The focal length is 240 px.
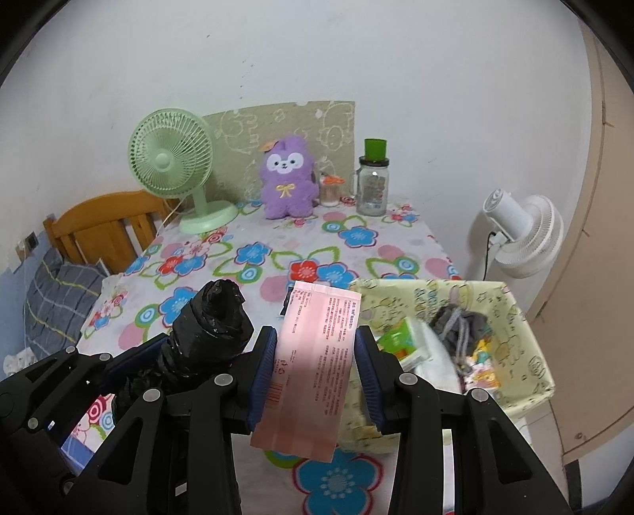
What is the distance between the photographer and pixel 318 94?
1.683 feet

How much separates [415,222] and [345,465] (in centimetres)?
52.5

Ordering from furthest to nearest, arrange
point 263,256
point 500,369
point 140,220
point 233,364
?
1. point 140,220
2. point 263,256
3. point 500,369
4. point 233,364

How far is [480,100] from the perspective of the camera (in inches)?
18.23

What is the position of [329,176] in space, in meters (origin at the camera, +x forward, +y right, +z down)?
(0.591, 0.036, -0.242)

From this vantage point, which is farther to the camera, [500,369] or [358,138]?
[358,138]

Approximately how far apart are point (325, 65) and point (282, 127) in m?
0.213

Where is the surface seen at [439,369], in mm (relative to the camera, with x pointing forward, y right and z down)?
(193, 115, 91)

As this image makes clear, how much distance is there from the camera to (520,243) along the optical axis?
0.523m

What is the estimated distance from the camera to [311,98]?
0.522 meters

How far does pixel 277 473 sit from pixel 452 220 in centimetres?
83.3

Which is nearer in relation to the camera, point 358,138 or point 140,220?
point 358,138

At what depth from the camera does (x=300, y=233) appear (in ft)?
1.716

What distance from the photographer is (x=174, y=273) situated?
434mm

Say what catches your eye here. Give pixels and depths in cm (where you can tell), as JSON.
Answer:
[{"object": "green fan", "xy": [174, 158], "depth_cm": 40.4}, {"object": "wooden chair", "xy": [99, 226]}, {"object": "white floor fan", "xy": [518, 233], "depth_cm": 52.6}, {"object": "yellow fabric basket", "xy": [514, 313], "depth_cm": 19.5}, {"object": "flat pink packet", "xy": [313, 364], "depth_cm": 10.9}, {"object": "purple plush", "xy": [287, 178], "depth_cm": 54.7}]

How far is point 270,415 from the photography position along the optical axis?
0.097 metres

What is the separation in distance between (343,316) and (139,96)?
0.859 meters

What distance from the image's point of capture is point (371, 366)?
87mm
